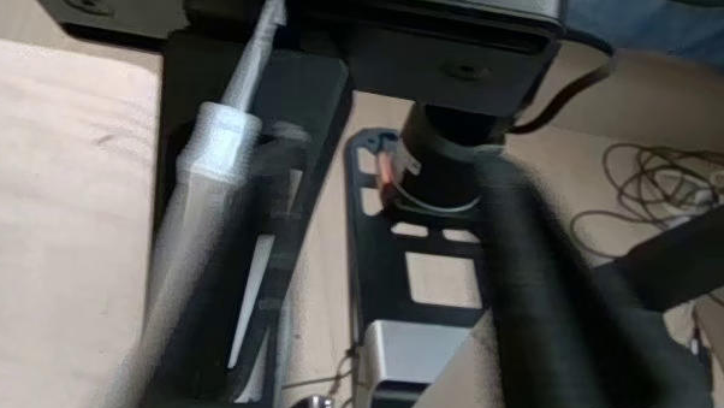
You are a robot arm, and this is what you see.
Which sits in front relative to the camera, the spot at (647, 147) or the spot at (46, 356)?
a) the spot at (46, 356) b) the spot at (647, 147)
a) the spot at (46, 356)
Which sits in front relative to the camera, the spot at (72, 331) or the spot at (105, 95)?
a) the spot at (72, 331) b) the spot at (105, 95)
a) the spot at (72, 331)
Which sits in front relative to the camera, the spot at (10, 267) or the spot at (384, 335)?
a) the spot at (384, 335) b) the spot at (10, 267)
b) the spot at (10, 267)
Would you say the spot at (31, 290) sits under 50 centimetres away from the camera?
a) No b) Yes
b) Yes
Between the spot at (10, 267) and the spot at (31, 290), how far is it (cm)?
1.6 centimetres
